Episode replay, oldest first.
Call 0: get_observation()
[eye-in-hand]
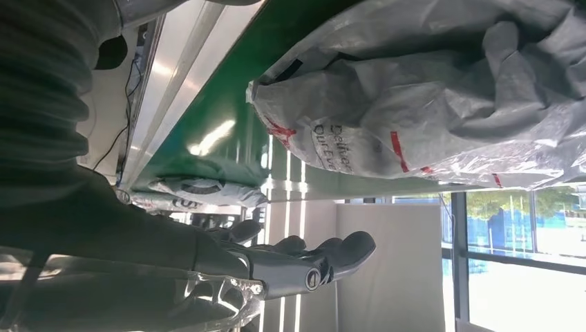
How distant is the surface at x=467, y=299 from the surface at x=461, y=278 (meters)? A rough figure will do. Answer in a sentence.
My estimate is 0.2 metres.
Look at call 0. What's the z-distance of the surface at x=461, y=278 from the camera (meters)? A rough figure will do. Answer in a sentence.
Its depth is about 2.9 metres.
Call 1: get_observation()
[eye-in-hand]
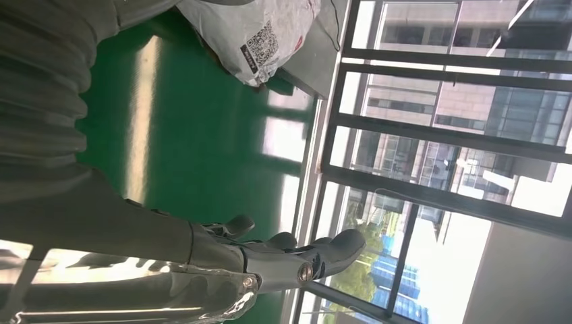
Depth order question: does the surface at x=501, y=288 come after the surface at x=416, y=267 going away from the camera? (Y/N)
N
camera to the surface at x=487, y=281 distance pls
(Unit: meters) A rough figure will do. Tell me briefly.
2.4 metres.
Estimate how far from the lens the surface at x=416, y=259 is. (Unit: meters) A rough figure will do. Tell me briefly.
Close to 2.8 metres.
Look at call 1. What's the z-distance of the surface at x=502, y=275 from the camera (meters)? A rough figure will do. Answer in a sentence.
The surface at x=502, y=275 sits about 2.4 metres away.
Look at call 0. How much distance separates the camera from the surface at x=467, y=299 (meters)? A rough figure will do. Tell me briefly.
About 2.8 metres.
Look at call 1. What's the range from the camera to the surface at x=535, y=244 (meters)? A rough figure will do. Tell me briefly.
Around 2.3 metres.
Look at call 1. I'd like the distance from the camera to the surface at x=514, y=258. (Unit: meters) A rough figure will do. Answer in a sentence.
I'd estimate 2.4 metres.
